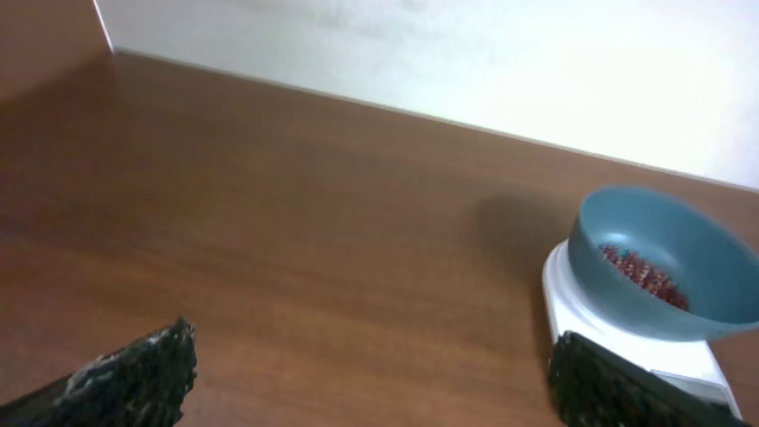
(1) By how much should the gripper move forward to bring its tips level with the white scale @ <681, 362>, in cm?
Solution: The forward distance from the fingertips along the tool axis to the white scale @ <681, 362> is 18.8 cm.
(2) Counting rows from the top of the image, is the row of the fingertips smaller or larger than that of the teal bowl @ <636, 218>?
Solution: The row number is larger for the fingertips.
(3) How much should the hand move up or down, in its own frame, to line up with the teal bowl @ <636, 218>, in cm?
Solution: In the end effector's frame, the vertical correction needed to align with the teal bowl @ <636, 218> is 11.7 cm down.
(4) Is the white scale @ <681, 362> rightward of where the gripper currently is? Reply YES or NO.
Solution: YES
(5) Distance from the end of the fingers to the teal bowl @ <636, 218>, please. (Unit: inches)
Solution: The teal bowl @ <636, 218> is located 17.0 in from the end effector's fingertips.
